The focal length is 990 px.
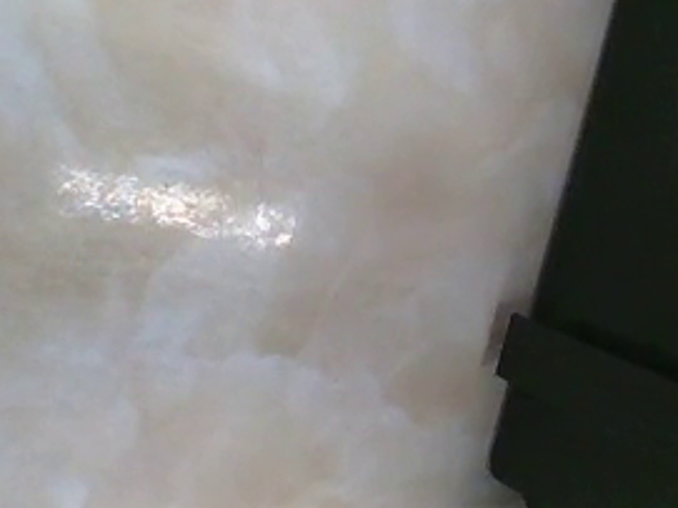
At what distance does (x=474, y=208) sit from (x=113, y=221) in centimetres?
7.5

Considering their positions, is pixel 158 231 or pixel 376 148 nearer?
pixel 158 231

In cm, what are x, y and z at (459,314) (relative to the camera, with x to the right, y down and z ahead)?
(2.5, 1.2, 20.3)

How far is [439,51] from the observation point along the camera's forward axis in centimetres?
18.3

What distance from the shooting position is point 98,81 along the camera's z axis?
0.148 m

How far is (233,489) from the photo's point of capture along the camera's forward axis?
18.1 centimetres

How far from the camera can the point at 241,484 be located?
18.1 centimetres

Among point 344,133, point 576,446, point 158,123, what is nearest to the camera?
point 158,123

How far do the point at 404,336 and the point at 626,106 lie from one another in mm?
67

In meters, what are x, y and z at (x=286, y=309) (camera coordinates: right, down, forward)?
(-0.009, 0.010, 0.178)

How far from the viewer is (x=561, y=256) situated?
0.211 m

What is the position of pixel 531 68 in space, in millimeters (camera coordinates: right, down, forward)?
(39, -38, 198)

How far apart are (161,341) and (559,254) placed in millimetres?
91

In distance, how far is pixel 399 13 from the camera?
0.176m

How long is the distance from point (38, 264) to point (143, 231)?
1.7 centimetres

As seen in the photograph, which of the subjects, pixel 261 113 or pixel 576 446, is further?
pixel 576 446

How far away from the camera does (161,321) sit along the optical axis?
164 mm

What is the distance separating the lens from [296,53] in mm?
166

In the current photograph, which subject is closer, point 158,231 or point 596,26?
point 158,231

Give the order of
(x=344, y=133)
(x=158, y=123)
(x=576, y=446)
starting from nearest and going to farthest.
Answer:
(x=158, y=123) → (x=344, y=133) → (x=576, y=446)

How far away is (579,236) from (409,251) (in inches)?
1.62

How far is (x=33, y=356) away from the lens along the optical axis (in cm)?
15.3
